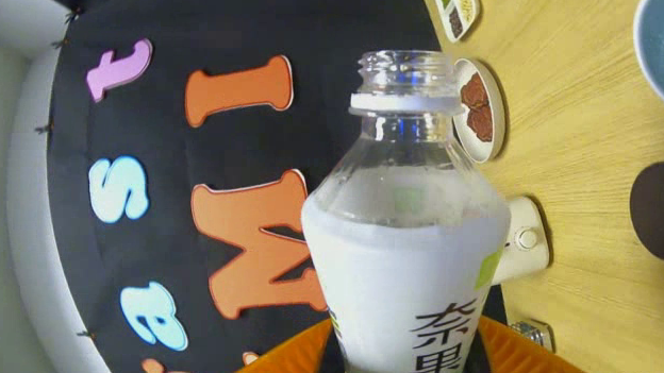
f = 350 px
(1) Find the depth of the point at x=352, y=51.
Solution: 0.805 m.
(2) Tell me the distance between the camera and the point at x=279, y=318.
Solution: 0.775 m.
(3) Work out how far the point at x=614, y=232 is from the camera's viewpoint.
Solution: 0.293 m.
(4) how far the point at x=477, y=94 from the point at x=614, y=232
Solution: 0.373 m.
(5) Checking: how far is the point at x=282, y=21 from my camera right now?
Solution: 0.842 m.
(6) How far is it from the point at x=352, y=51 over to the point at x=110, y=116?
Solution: 0.778 m.
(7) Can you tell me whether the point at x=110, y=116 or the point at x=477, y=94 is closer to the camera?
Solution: The point at x=477, y=94.
